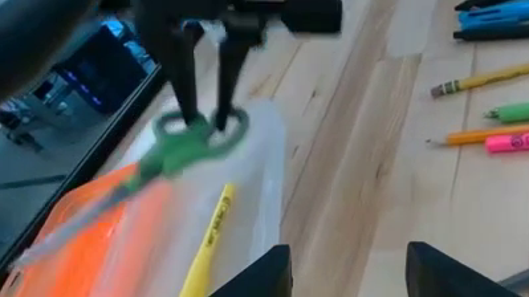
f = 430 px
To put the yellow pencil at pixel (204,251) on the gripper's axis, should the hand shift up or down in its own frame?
down
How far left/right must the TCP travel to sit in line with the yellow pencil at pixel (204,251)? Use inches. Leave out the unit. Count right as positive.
-3.5
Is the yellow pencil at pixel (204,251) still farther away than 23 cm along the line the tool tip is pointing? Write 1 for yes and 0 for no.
0
